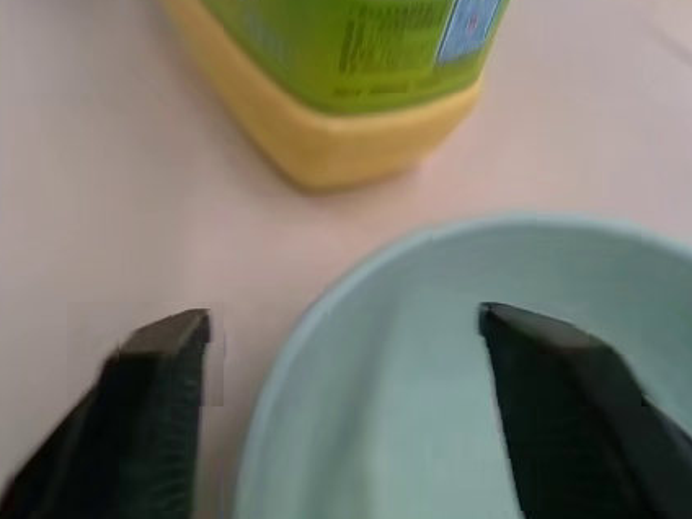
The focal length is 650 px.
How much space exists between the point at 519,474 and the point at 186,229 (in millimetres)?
111

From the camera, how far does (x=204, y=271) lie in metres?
0.161

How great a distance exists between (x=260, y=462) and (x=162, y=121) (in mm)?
116

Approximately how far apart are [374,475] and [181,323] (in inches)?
2.20

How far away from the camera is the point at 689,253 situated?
13.0 centimetres

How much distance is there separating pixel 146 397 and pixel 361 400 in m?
0.062

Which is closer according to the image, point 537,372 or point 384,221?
point 537,372

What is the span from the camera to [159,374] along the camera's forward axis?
0.240ft

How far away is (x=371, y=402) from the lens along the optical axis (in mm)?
126

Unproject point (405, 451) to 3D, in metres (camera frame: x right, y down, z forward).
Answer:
(0.012, 0.038, 0.127)

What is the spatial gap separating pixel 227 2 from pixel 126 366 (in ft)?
0.366

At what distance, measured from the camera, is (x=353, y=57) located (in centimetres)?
14.0

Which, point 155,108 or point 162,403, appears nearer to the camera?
point 162,403

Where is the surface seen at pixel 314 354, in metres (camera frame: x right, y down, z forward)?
(-0.006, 0.017, 0.116)

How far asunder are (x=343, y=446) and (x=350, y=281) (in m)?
0.032

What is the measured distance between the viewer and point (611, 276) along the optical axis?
13.3 centimetres

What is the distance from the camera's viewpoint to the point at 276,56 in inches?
5.88

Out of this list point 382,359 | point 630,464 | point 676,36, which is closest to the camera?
point 630,464

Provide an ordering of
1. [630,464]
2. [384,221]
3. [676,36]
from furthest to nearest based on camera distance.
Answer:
[676,36] > [384,221] > [630,464]

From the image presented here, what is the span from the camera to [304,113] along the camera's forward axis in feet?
0.499

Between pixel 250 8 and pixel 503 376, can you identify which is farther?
pixel 250 8

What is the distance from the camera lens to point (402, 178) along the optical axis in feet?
0.629

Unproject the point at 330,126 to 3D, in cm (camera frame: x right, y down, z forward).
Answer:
(-0.4, -3.1, 15.2)
